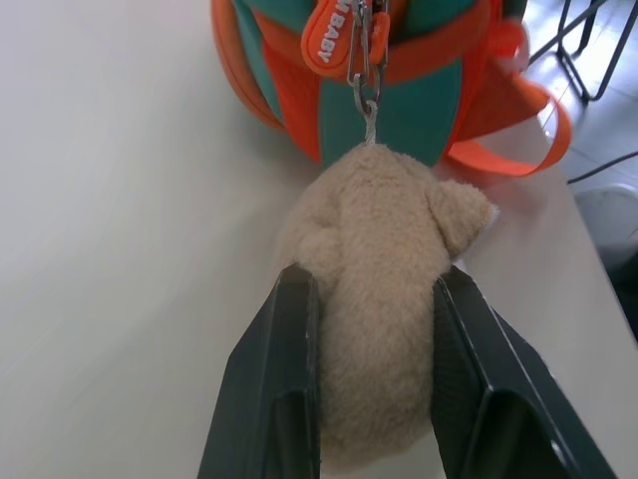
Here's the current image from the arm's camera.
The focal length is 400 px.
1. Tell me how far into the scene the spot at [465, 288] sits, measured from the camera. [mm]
75
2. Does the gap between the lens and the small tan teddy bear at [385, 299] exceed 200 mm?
No.
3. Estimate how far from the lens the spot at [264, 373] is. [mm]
61
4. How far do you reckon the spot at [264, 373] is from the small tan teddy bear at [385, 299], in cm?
2.7
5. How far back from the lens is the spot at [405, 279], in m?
0.078
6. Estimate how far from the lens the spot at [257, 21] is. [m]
0.129
